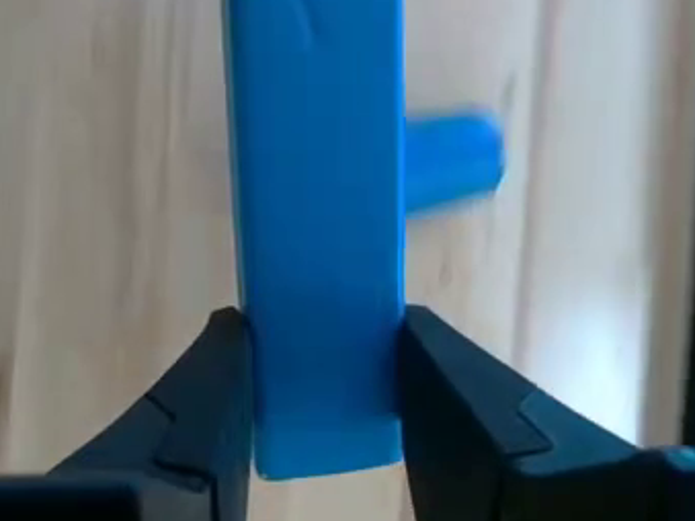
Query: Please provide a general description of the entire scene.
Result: Two dark gripper jaws hold a long, blue, rectangular object in front of the camera. Behind it, a blurred, blue, roughly cylindrical object is partly visible to the right. The background is a pale surface with a wood grain, with a bright reflection towards the right.
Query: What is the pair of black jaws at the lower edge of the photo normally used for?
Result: The jaws are normally used for grasping and holding objects.
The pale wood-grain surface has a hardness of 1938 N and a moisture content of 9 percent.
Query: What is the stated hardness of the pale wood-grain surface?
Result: The stated hardness of the surface is 1938 N.
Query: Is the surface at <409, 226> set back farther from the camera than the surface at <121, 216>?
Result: Yes
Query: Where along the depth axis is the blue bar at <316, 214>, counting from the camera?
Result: 97 mm
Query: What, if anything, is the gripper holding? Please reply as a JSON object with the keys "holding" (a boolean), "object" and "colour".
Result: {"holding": true, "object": "long rectangular block", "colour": "blue"}
